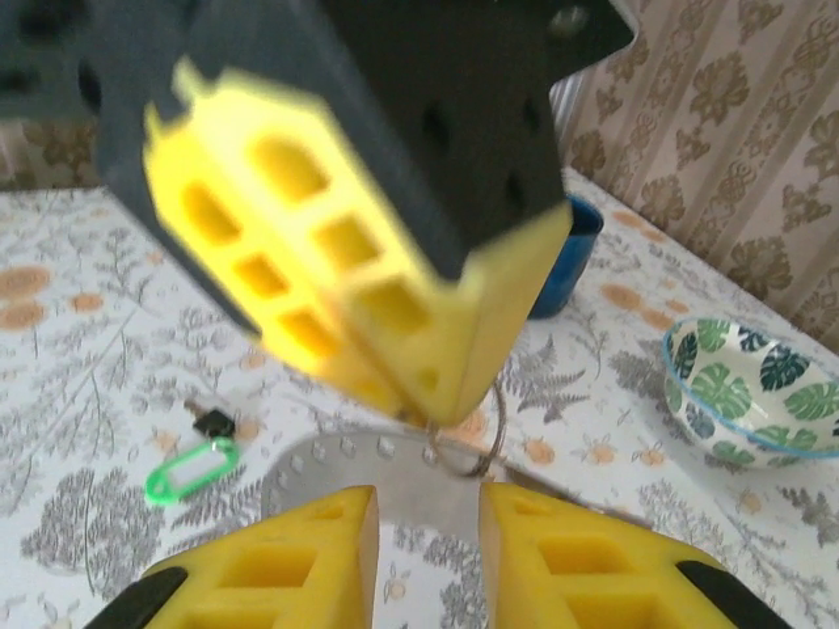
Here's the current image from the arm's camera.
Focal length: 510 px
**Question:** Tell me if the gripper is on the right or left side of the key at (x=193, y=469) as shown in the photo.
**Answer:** Right.

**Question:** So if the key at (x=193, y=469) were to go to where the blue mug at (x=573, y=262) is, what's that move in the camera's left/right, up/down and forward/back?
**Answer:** 0.241 m right, 0.124 m up, 0.124 m forward.

